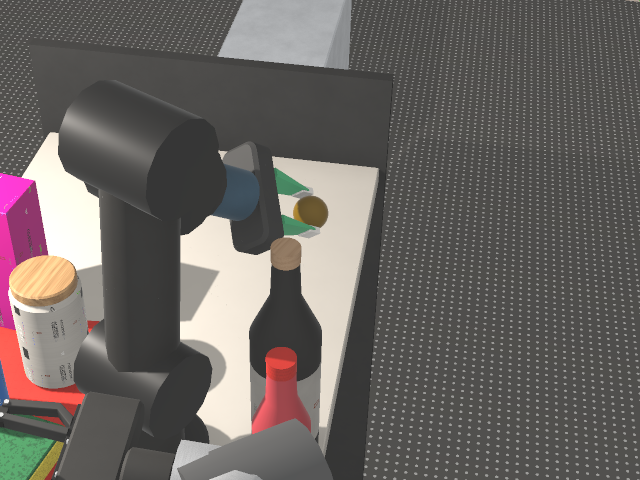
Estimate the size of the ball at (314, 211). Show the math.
Physical size ≈ 4.1 cm
Endpoints: (296, 204), (327, 217)
Apparent size = √((327 − 296)² + (217 − 204)²) = 34 px
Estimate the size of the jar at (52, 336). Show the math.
Physical size ≈ 16.2 cm
Endpoints: (39, 256), (61, 387)
Apparent size = √((61 − 39)² + (387 − 256)²) = 133 px
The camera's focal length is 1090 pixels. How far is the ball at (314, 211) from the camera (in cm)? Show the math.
Distance from the camera = focal length × physical size / apparent size = 1090 × 4.1 / 34 = 131.4 cm
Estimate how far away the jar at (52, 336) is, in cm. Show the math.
Distance from the camera = focal length × physical size / apparent size = 1090 × 16.2 / 133 = 132.8 cm
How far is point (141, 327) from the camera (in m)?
1.056
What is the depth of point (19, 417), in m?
0.974
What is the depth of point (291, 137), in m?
1.670
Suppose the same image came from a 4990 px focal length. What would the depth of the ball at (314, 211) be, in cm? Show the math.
Distance from the camera = focal length × physical size / apparent size = 4990 × 4.1 / 34 = 601.7 cm
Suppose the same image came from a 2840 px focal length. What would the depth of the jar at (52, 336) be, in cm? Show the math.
Distance from the camera = focal length × physical size / apparent size = 2840 × 16.2 / 133 = 345.9 cm
